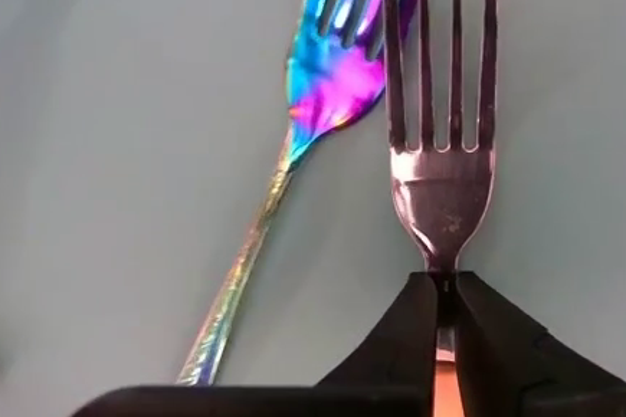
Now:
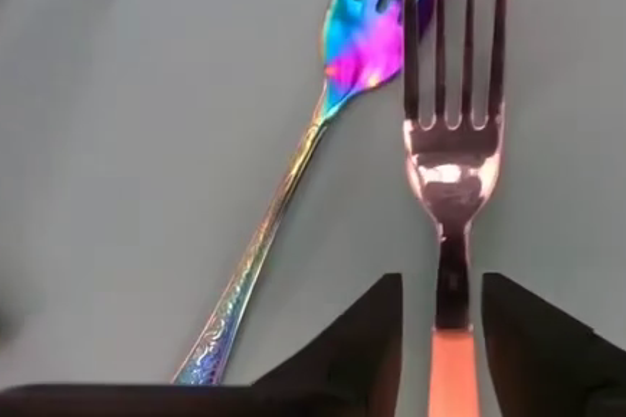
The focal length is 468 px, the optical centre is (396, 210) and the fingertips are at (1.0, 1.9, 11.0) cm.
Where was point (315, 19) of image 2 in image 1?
[278, 54]
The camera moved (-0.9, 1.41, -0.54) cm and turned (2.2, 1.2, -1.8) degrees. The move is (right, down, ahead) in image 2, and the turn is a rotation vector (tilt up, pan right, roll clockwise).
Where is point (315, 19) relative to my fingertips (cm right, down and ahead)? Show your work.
Match in image 1: (278, 54)
Lens distortion: small
Without the rotation = (278, 54) rotated by (-2.2, -1.2, 1.8) degrees = (274, 69)
Disparity in y = 69 - 19 = 50 px
Pixels from centre = 69 - 210 = -141 px
Depth = (focal length * move down - pixels from centre * move ahead) / disparity = (468 * 1.41 - (-141) * (-0.54)) / 50 = (659.88 - 76.14) / 50 = 583.74 / 50 = 11.7 cm
Right of the camera = (x - centre x) * depth / focal length = (315 - 396) * 11.7 / 468 = -2.0 cm
Down from the camera = (y - centre y) * depth / focal length = (19 - 210) * 11.7 / 468 = -4.8 cm
Offset = (right, down, depth) - fingertips = (-2.0, -4.8, 11.7) - (1.0, 1.9, 11.0) = (-3.0, -6.7, 0.7) cm
Is that point where the fingertips would close? no
